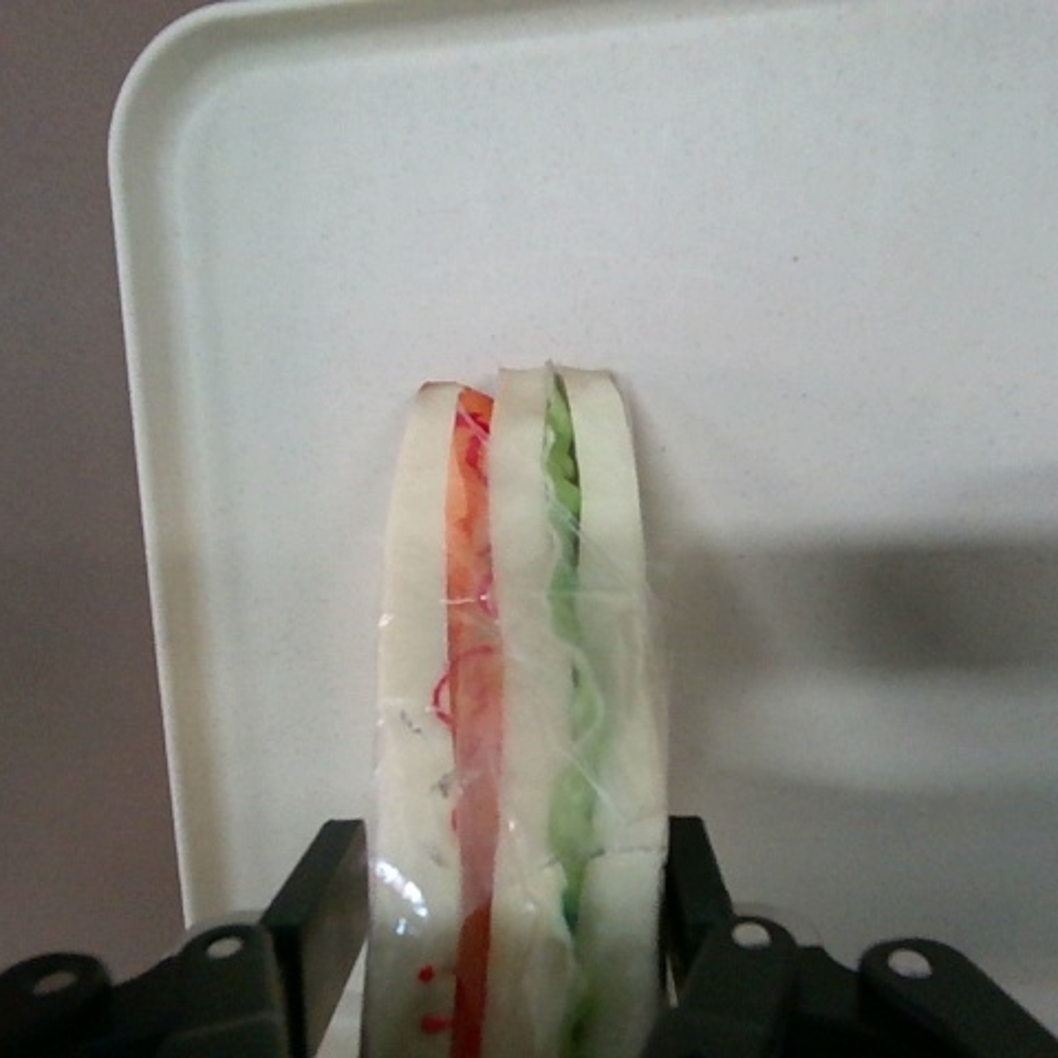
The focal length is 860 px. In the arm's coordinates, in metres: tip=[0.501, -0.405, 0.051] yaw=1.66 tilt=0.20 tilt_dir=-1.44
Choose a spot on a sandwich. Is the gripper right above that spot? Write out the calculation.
Sandwich: pixel (514, 752)
Where the gripper would land: (505, 815)
Gap right in the image ≈ 0.008 m
Gap up in the image ≈ 0.024 m
Image right, in the arm's axes = (cos(yaw), sin(yaw)) = (cos(1.66), sin(1.66)) = (-0.089, 0.996)
Image up, in the arm's axes = (-sin(yaw), cos(yaw)) = (-0.996, -0.089)
Move = gap right × image right + gap up × image up = 0.008 × (-0.089, 0.996) + 0.024 × (-0.996, -0.089) = (-0.025, 0.006) m
New position = tip + move = (0.501, -0.405) + (-0.025, 0.006) = (0.476, -0.399) m
Distance to move = √((-0.025)² + 0.006²) = 0.026 m
Lined up (within 0.02 m)? 0.026 ≥ 0.02, so no
